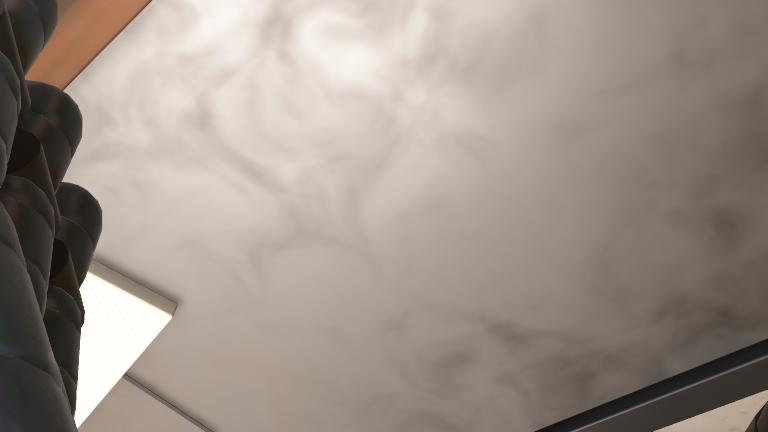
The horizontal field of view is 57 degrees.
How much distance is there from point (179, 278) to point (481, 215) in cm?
21.3

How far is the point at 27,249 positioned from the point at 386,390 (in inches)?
18.44

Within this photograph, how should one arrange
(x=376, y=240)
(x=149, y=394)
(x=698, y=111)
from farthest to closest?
(x=149, y=394)
(x=376, y=240)
(x=698, y=111)

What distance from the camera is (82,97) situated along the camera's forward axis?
404 millimetres

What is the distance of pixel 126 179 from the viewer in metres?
0.438

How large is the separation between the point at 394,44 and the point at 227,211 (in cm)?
15.7

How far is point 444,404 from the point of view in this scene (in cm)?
55.1

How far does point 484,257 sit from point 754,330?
193mm

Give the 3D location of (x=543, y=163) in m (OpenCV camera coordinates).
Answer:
(0.092, -0.030, 0.407)

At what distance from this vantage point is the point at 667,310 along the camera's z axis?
471 millimetres

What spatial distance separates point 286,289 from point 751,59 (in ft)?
1.024

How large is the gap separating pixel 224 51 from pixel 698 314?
345 millimetres

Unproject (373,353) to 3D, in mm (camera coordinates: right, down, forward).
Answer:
(-8, 101, 521)

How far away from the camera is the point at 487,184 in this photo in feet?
1.376

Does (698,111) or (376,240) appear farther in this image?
(376,240)

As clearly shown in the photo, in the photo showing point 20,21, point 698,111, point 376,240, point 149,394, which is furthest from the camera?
point 149,394

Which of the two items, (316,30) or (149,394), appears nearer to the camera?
(316,30)

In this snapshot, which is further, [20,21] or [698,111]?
[698,111]

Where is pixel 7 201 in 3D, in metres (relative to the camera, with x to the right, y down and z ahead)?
(-0.055, -0.002, 0.103)

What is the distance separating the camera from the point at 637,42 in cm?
35.8

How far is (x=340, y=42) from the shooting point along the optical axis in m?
0.371

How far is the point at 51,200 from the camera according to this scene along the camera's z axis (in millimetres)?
118

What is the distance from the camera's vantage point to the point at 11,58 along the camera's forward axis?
102 millimetres
